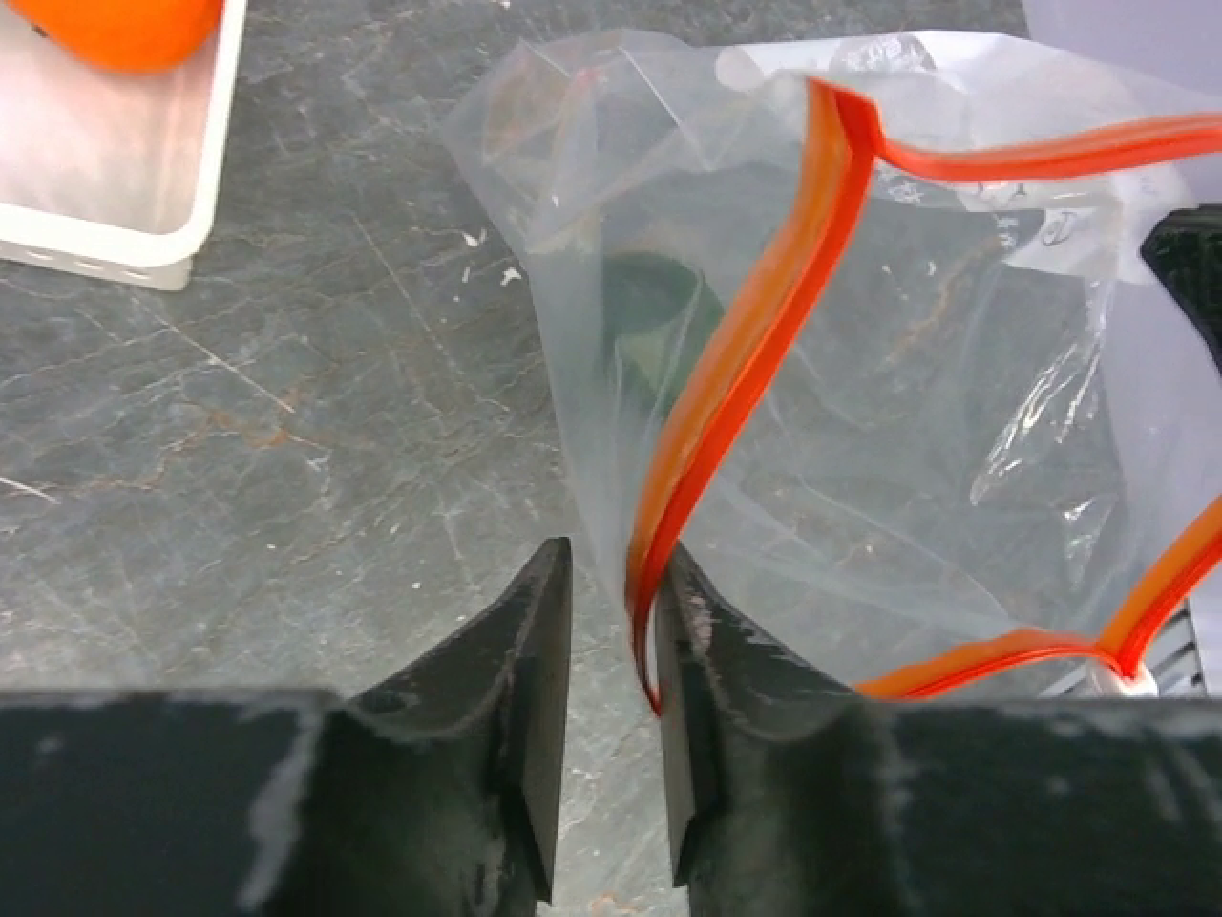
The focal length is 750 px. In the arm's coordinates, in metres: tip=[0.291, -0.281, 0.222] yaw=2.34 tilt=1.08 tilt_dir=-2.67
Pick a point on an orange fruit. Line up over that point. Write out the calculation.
Orange fruit: pixel (128, 37)
Where the gripper would land: (390, 553)
Error right in the image ≈ -0.103 m
Error up in the image ≈ 0.174 m
Image right, in the arm's axes = (cos(yaw), sin(yaw)) = (cos(2.34), sin(2.34)) = (-0.696, 0.718)
Image up, in the arm's axes = (-sin(yaw), cos(yaw)) = (-0.718, -0.696)
Move = error right × image right + error up × image up = -0.103 × (-0.696, 0.718) + 0.174 × (-0.718, -0.696) = (-0.053, -0.195) m
Goal = tip + move = (0.291, -0.281) + (-0.053, -0.195) = (0.238, -0.476) m
Length of the move = √((-0.053)² + (-0.195)²) = 0.202 m
Already lined up (within 0.02 m)? 0.202 ≥ 0.02, so no
